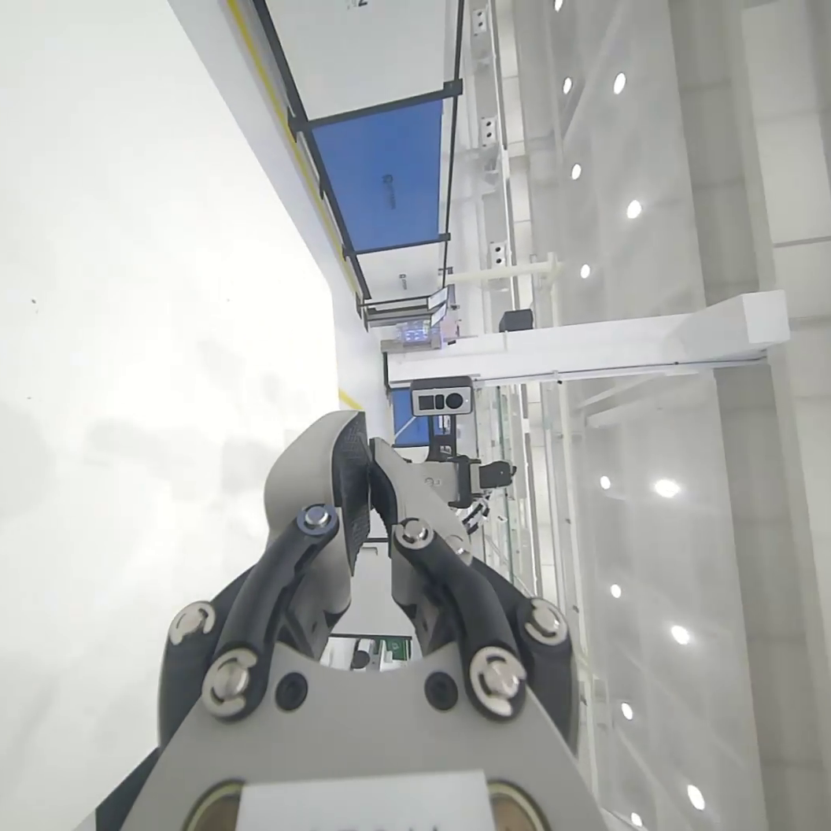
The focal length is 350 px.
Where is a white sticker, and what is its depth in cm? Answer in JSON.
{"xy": [422, 800], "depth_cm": 4.6}
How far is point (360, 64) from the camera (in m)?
1.64
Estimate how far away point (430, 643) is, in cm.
8.6
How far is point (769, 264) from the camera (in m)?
2.29
